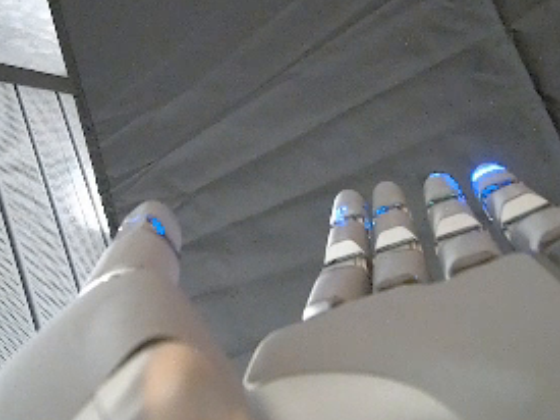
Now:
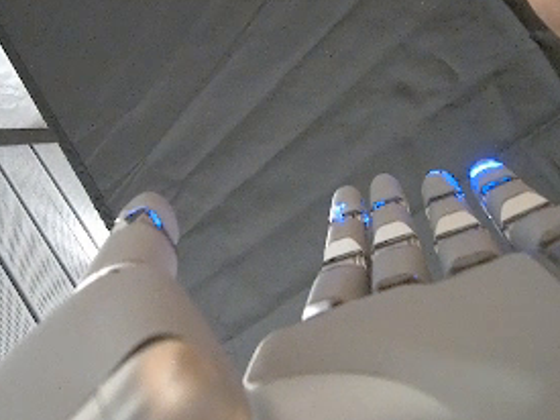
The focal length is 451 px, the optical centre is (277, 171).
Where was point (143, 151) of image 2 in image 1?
[158, 153]
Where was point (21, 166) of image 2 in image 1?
[42, 111]
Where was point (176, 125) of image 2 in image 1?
[196, 138]
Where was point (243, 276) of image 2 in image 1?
[225, 308]
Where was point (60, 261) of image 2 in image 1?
[56, 216]
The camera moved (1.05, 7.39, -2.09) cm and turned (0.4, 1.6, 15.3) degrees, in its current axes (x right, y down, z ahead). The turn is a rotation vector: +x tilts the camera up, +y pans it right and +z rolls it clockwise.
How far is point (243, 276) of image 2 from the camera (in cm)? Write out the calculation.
Same point in image 1: (225, 308)
Lens distortion: small, but non-square pixels can throw off triangulation
Depth by eye ≈ 81.9 cm
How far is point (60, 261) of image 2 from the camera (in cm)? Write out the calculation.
Same point in image 1: (56, 216)
Lens distortion: small, but non-square pixels can throw off triangulation
Depth by eye ≈ 171.9 cm
